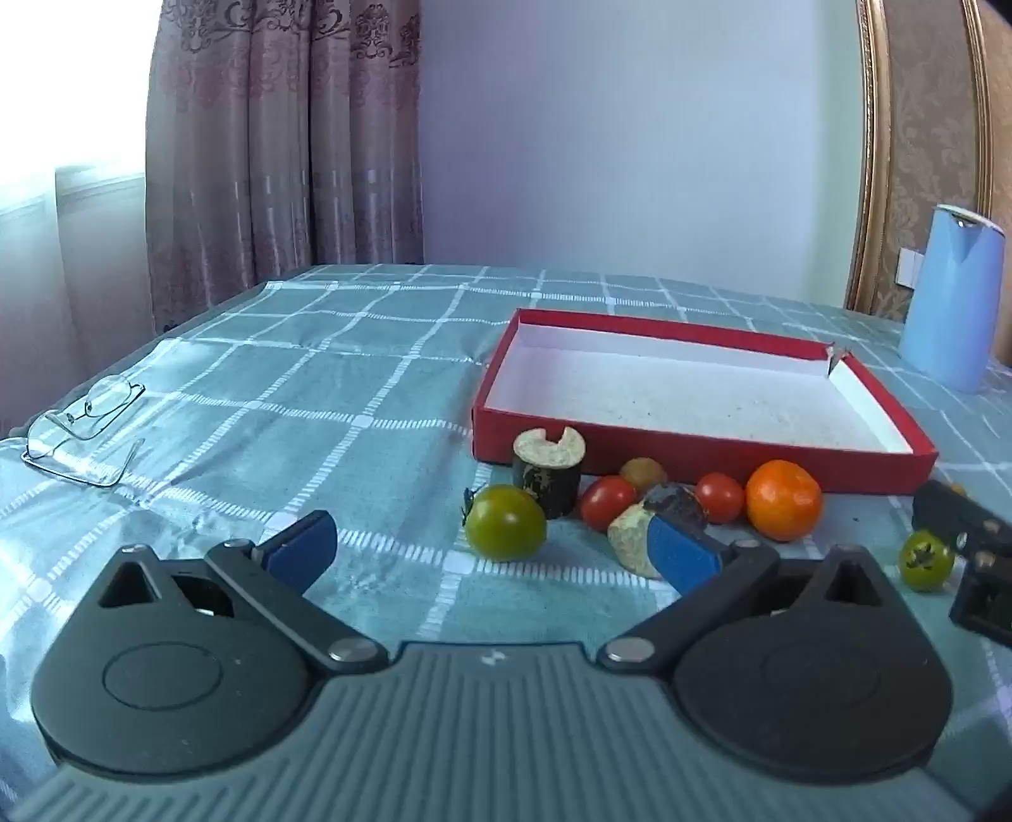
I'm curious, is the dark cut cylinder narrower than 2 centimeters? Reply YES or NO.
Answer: NO
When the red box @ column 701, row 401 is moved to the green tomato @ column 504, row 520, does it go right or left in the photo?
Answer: left
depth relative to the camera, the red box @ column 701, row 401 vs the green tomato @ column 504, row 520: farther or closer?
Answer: farther
